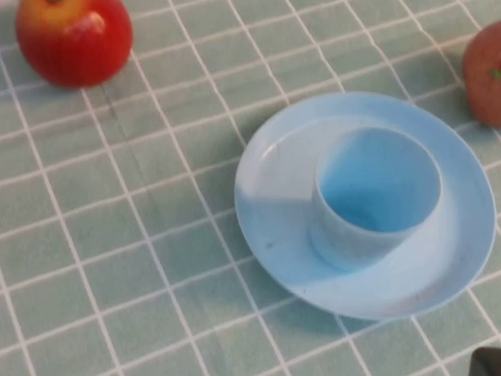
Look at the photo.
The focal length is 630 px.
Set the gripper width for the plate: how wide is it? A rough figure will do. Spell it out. Nineteen centimetres.
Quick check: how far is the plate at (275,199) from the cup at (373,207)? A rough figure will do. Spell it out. Seven centimetres.
